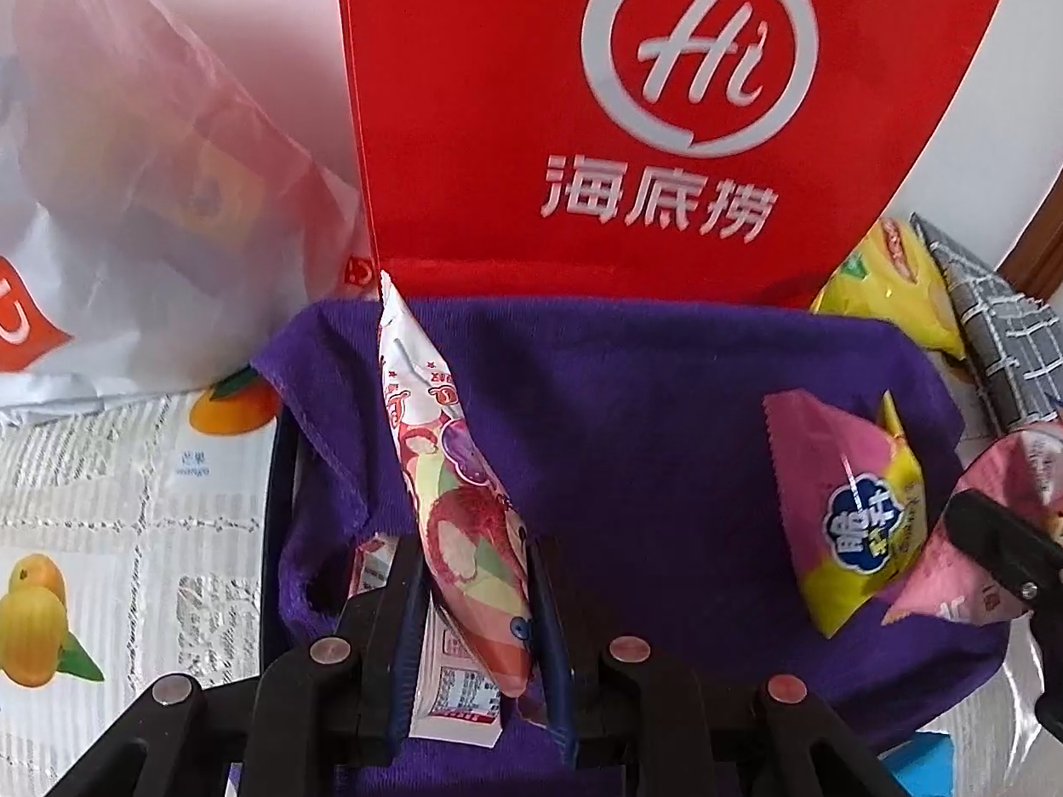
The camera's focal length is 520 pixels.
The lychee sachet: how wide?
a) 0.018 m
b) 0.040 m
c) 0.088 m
a
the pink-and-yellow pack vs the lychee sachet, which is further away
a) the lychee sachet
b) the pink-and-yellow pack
b
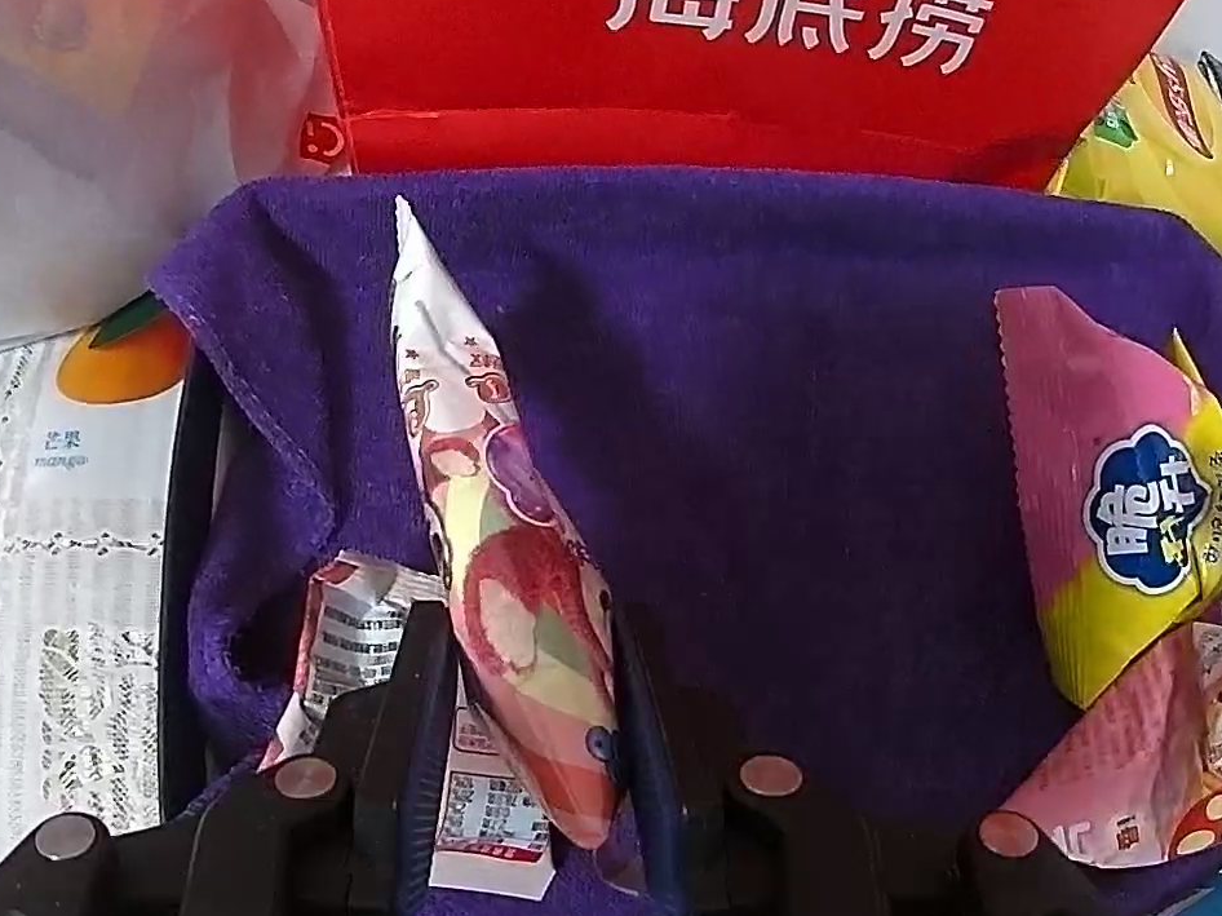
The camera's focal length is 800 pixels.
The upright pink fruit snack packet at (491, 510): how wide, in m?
0.019 m.
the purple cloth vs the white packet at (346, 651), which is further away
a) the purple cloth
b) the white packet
a
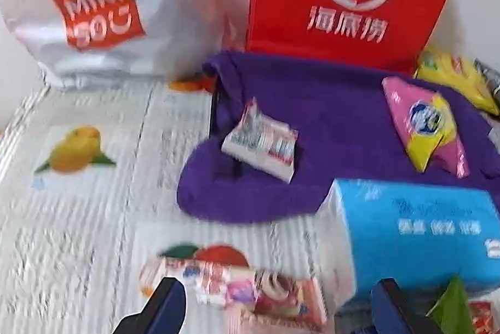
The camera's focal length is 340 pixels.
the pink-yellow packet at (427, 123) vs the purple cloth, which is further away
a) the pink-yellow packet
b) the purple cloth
b
